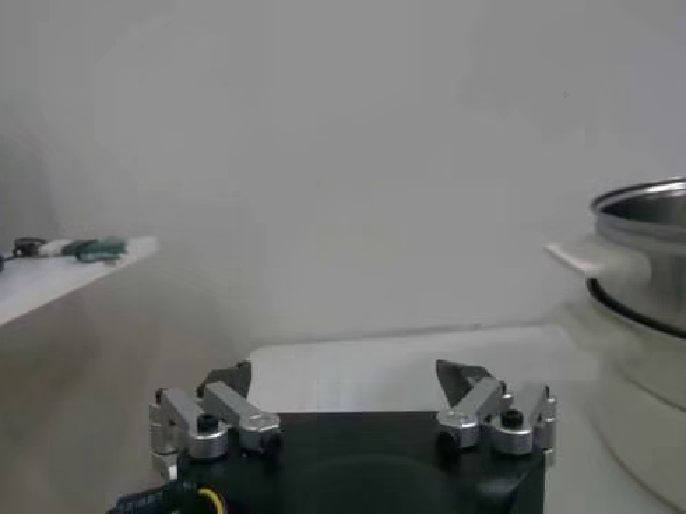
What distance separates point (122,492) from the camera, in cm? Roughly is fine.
84
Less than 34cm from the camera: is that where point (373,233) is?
no
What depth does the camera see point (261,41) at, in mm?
633
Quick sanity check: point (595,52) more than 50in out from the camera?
no
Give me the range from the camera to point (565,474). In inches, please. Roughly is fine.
16
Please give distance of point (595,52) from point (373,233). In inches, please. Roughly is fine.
15
